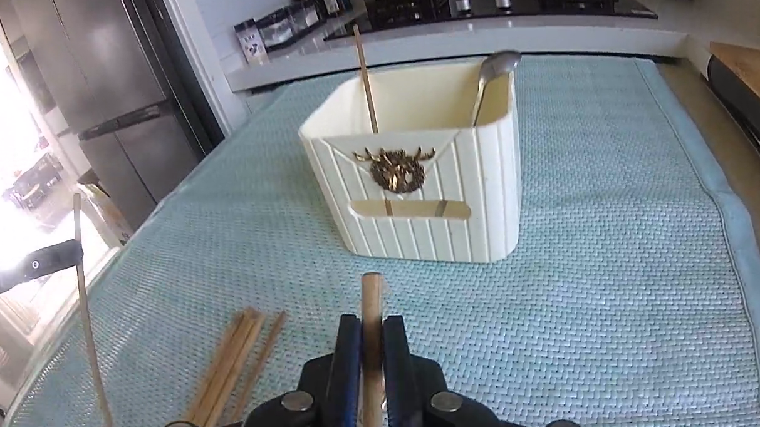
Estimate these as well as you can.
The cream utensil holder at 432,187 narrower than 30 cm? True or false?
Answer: True
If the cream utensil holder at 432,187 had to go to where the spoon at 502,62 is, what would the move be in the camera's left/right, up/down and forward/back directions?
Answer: Right by 6.6 cm / up by 10.8 cm / forward by 2.0 cm
